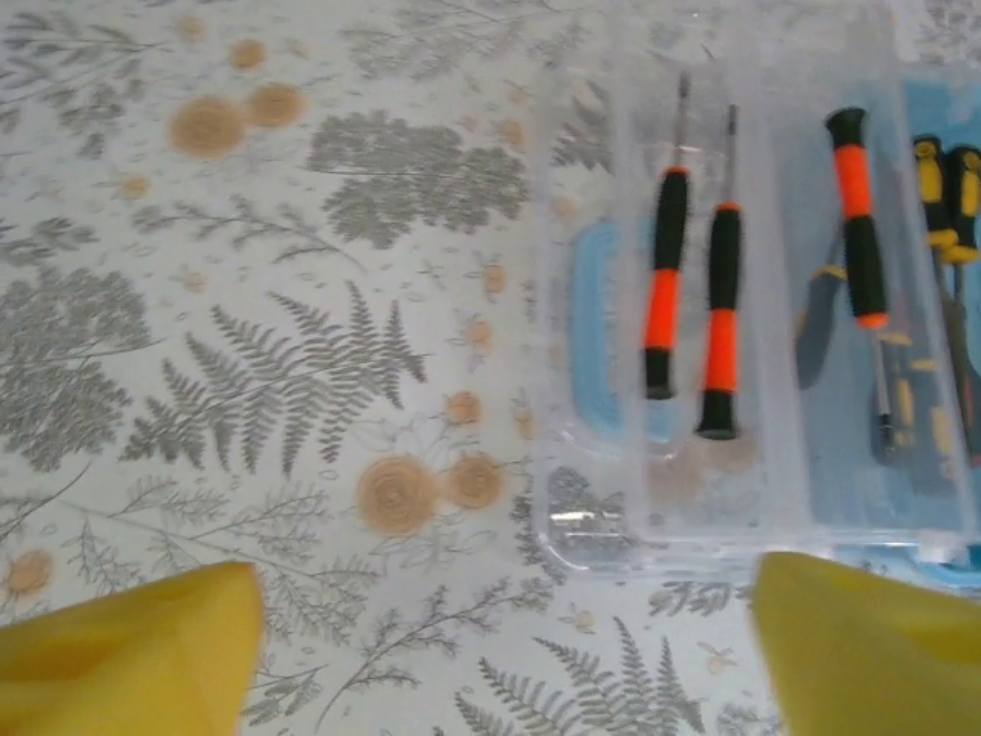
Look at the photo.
Is the closest approach of the TCP's axis to the blue handle @ column 597, row 328 within 0.04m? -> Nope.
Going 0.5m along the direction the fingers point: short of the blue handle @ column 597, row 328 still? -> Nope.
